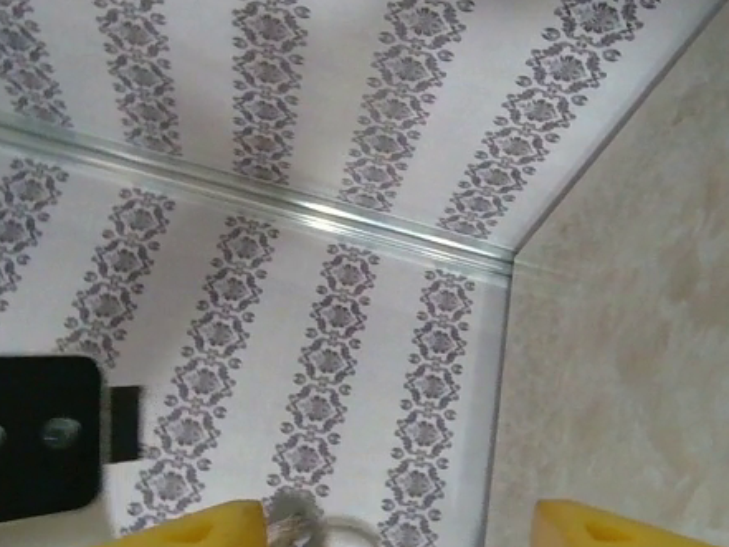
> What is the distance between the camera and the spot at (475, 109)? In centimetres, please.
Close to 64.7 cm.
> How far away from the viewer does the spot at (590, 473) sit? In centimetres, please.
Looks like 48.5 cm.
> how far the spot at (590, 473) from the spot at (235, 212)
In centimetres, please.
That's roughly 55.0 cm.
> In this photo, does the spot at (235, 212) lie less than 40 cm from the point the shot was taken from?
No.
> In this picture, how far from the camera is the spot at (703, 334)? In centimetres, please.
Maybe 38.8 cm.
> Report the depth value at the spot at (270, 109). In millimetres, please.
Estimated at 718 mm.
